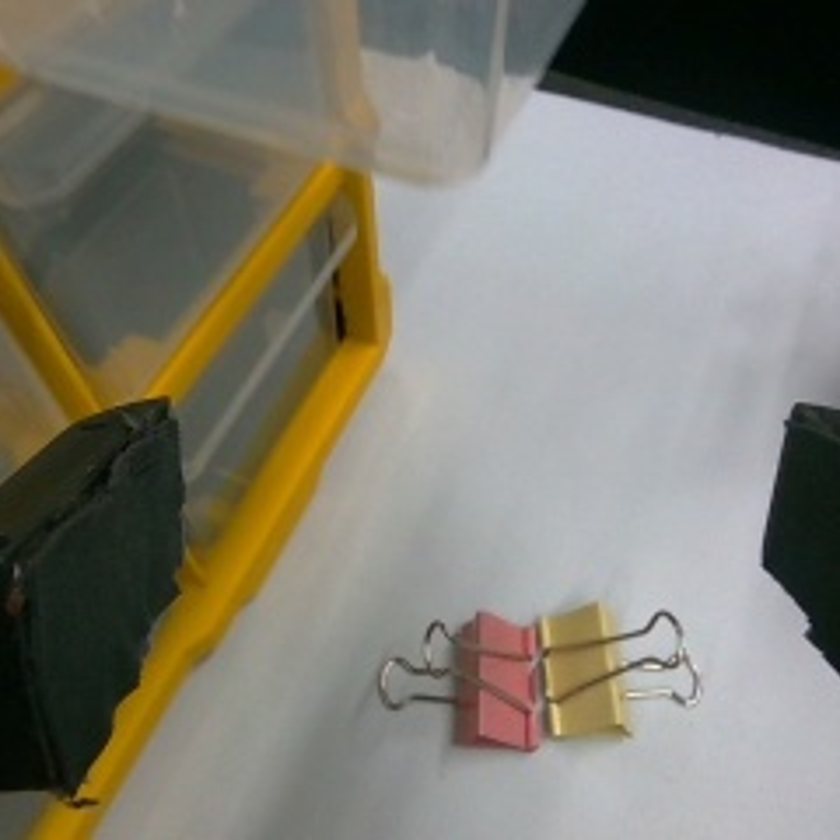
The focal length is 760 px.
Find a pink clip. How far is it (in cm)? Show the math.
Position in the image: (495, 642)
Opposite edges: (498, 617), (498, 743)
Apparent size = 743 - 617 = 126 px
Actual size ≈ 4.1 cm
Depth = focal length × actual size / apparent size = 760 × 4.1 / 126 = 24.7 cm
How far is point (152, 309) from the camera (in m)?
0.19
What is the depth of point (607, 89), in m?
1.29
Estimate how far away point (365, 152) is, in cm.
8.9
